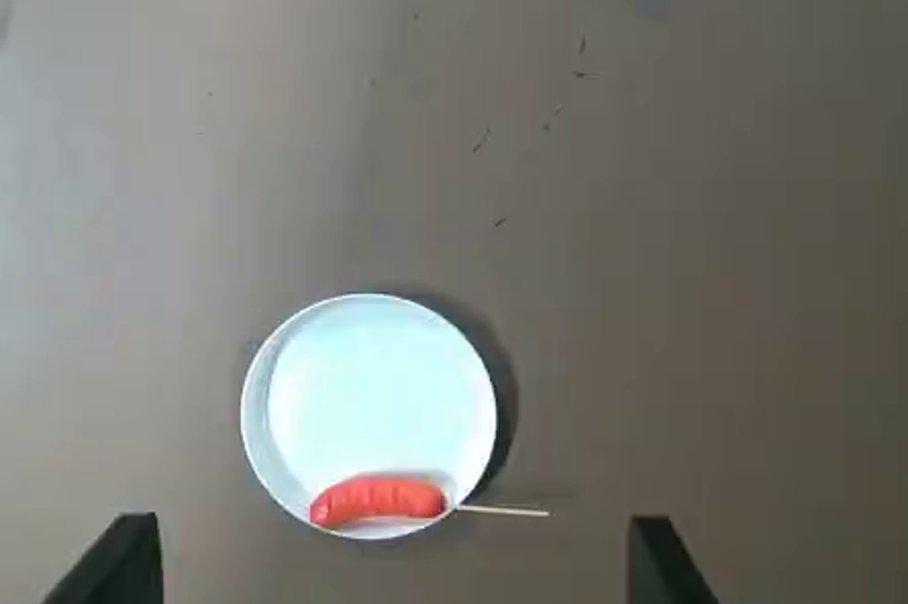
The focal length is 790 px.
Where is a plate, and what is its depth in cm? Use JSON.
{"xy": [366, 384], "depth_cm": 57.9}
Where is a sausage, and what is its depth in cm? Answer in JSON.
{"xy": [370, 496], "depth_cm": 56.7}
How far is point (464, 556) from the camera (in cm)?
59.8
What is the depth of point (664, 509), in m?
0.592
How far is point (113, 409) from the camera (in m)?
0.585
